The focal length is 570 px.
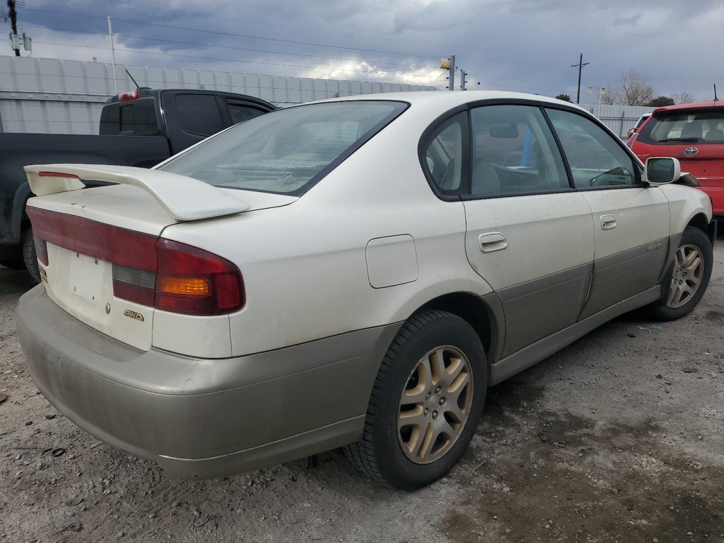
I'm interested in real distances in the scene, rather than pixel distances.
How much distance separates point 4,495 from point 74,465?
28 cm

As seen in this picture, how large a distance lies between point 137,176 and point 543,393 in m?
2.47

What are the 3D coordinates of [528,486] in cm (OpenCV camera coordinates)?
(68, 89, 236)

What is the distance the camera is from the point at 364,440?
2.09 metres

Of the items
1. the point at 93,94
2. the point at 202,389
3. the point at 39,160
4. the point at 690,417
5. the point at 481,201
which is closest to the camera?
the point at 202,389

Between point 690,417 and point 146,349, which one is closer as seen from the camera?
point 146,349

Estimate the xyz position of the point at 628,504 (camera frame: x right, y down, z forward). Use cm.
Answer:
(104, 91, 224)

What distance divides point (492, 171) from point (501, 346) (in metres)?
0.81

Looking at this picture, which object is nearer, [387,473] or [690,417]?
[387,473]

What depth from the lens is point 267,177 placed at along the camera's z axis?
87.4 inches

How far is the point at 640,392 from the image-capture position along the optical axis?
10.7 ft

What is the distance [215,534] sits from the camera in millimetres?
2111

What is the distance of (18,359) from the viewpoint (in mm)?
3729

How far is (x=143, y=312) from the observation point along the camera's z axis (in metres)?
1.78

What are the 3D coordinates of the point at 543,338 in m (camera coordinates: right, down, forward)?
(0.93, 0.34, 2.95)

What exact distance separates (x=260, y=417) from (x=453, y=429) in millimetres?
996

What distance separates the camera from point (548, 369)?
3.60 metres

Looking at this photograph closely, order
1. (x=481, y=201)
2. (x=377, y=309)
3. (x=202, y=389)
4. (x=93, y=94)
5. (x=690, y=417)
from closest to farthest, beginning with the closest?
(x=202, y=389) → (x=377, y=309) → (x=481, y=201) → (x=690, y=417) → (x=93, y=94)

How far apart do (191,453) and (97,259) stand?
76 centimetres

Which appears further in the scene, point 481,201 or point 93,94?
point 93,94

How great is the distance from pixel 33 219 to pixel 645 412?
10.2ft

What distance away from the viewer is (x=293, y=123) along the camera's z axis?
271 cm

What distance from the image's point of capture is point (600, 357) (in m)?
3.78
